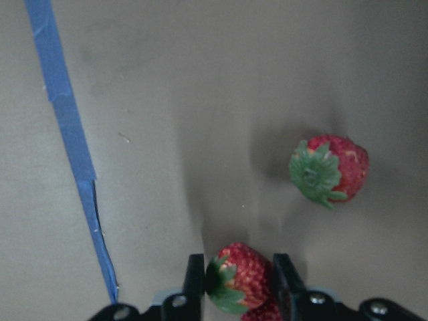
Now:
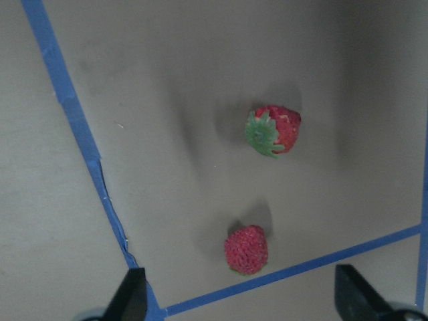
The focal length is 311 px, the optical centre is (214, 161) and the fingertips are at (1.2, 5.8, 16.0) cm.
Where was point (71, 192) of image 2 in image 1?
[53, 218]
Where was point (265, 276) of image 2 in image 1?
out of view
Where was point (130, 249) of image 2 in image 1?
[121, 299]
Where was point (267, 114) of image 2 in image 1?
[327, 147]
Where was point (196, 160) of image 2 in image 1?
[220, 195]
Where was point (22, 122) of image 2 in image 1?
[1, 120]
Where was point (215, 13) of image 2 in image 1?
[268, 4]
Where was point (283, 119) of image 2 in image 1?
[349, 156]
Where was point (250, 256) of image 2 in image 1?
out of view
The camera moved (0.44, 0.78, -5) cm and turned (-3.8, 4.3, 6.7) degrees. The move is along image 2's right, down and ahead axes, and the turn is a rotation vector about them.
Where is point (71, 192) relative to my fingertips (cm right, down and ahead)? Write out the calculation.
Same point in image 1: (53, 218)
Lens distortion: small
Without the rotation = (53, 218) rotated by (3.8, -4.3, -6.7) degrees = (31, 219)
Parallax in x = 31 - 71 = -40 px
Pixels from centre = 31 - 214 = -183 px
Depth = (focal length × move right - pixels from centre × move ahead) / parallax = (311 × 0.44 - (-183) × (-5)) / (-40) = (136.84 - 915) / (-40) = -778.16 / (-40) = 19.5 cm
Right of the camera = (x - centre x) × depth / focal length = (71 - 214) × 19.5 / 311 = -9.0 cm
Down from the camera = (y - centre y) × depth / focal length = (192 - 161) × 19.5 / 311 = 1.9 cm
Offset = (right, down, depth) - fingertips = (-9.0, 1.9, 19.5) - (1.2, 5.8, 16.0) = (-10.2, -3.9, 3.5) cm
If I closed now, would that point be between the fingertips? no
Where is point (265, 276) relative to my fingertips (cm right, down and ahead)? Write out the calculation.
Same point in image 1: out of view, so can't triangulate
Depth by eye ≈ 25.2 cm
Right of the camera = (x - centre x) × depth / focal length = (265 - 214) × 25.2 / 311 = 4.1 cm
Down from the camera = (y - centre y) × depth / focal length = (276 - 161) × 25.2 / 311 = 9.3 cm
Offset = (right, down, depth) - fingertips = (4.1, 9.3, 25.2) - (1.2, 5.8, 16.0) = (2.9, 3.5, 9.2) cm
If I closed now, would that point be between the fingertips? no
